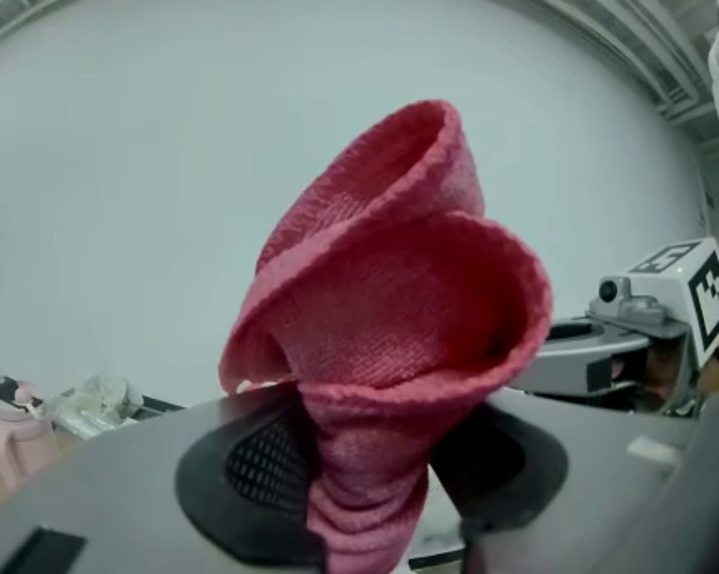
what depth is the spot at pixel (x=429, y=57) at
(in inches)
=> 26.0 in
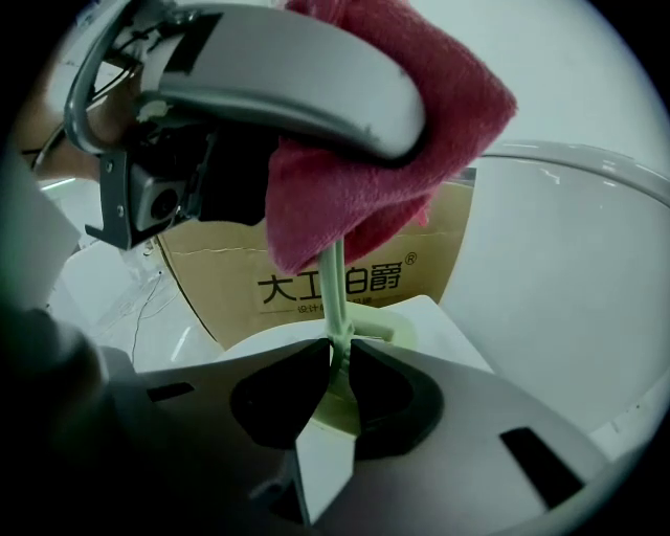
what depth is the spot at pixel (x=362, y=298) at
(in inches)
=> 17.4 in
